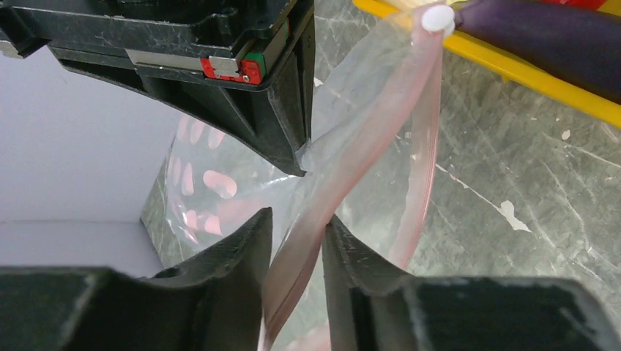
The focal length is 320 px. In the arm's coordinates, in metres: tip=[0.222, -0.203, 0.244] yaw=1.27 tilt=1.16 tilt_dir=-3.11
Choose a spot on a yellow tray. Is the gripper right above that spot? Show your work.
Yellow tray: pixel (501, 61)
Going straight down, the gripper lands at: (437, 223)
Offset right in the image ~ 0.076 m
Offset up in the image ~ 0.127 m
Image right, in the arm's axes = (cos(yaw), sin(yaw)) = (cos(1.27), sin(1.27)) = (0.296, 0.955)
Image up, in the arm's axes = (-sin(yaw), cos(yaw)) = (-0.955, 0.296)
Move = offset right * image right + offset up * image up = 0.076 * (0.296, 0.955) + 0.127 * (-0.955, 0.296) = (-0.099, 0.110) m
New position = tip + move = (0.222, -0.203) + (-0.099, 0.110) = (0.123, -0.093) m
Distance to move = sqrt((-0.099)**2 + 0.110**2) = 0.148 m
Lined up (within 0.02 m)? 0.148 >= 0.02, so no
